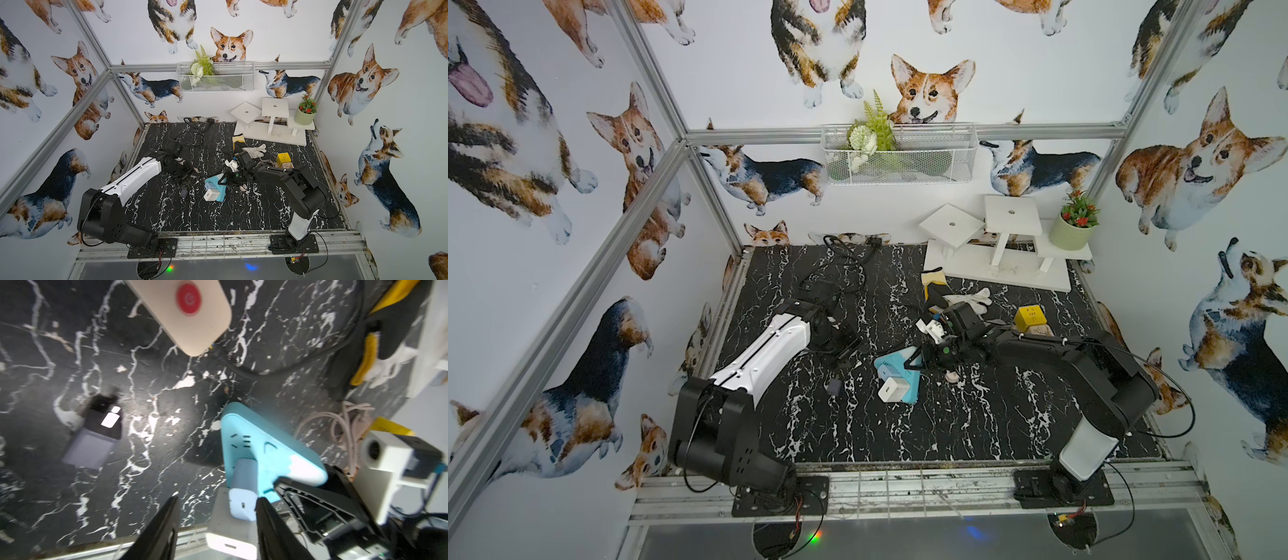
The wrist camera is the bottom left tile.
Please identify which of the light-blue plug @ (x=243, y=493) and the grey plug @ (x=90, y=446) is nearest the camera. The grey plug
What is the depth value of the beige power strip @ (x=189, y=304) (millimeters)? 99 mm
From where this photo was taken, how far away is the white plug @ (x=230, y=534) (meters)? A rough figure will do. 0.16 m
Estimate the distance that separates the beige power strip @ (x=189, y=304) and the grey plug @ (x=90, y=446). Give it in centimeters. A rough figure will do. 12 cm
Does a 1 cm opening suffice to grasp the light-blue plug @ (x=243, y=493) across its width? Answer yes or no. No
